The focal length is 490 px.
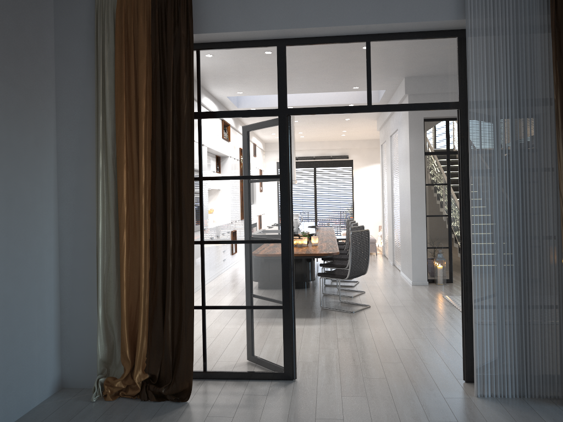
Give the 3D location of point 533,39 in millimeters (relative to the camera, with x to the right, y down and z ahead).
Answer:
(1779, -1125, 3447)

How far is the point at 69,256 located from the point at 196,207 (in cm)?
105

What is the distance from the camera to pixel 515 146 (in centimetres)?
346

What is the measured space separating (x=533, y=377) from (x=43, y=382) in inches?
138

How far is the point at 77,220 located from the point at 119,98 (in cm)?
100

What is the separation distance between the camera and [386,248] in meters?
11.5

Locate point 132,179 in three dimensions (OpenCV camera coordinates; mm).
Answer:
(-1127, -142, 3681)

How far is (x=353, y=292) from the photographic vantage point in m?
7.40

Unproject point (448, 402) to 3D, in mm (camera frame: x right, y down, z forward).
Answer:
(1159, 1415, 3374)

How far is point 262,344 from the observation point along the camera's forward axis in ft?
12.7

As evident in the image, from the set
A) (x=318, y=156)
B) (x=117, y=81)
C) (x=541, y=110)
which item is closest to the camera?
(x=541, y=110)

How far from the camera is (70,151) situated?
379 centimetres

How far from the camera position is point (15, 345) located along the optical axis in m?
3.26

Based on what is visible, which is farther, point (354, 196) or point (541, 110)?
point (354, 196)

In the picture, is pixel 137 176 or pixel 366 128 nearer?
pixel 137 176

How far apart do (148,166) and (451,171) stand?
987 centimetres

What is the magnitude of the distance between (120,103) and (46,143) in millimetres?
634

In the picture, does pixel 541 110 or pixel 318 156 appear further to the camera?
pixel 318 156

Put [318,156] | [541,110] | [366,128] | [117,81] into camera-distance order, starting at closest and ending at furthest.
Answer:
[541,110], [117,81], [366,128], [318,156]

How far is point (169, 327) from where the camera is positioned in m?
3.54

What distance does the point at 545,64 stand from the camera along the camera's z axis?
3432mm

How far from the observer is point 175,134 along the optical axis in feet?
11.9

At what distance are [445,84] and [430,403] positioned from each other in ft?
7.66
